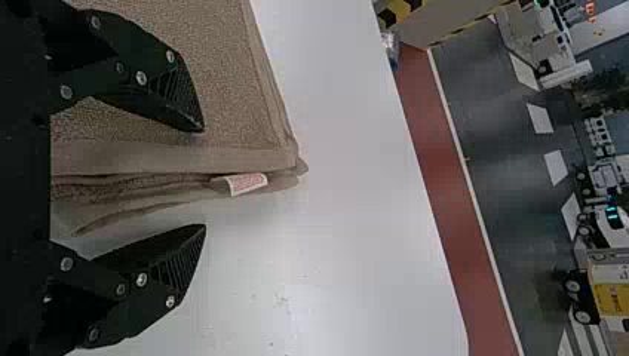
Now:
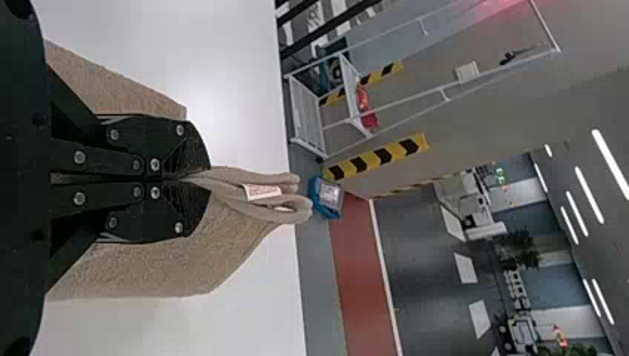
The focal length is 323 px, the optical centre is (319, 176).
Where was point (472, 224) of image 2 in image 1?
[548, 70]
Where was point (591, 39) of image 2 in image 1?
out of view
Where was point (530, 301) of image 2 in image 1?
[615, 147]
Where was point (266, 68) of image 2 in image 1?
out of view
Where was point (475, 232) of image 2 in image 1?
[551, 78]
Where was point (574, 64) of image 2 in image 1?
out of view
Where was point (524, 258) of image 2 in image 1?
[612, 101]
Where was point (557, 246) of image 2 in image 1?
out of view
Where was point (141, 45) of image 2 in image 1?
out of view
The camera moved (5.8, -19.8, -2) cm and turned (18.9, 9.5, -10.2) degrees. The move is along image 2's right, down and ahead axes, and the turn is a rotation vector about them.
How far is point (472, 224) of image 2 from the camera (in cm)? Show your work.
In image 1: (548, 70)
Lens distortion: small
With the camera's turn undone = (548, 70) rotated by (-18.9, -9.5, 10.2) degrees = (474, 217)
Parallax in y = 217 - 224 = -7 px, too small to triangulate
Estimated depth: about 837.2 cm
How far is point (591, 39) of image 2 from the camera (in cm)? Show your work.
In image 1: out of view, so can't triangulate
Estimated depth: about 170.2 cm
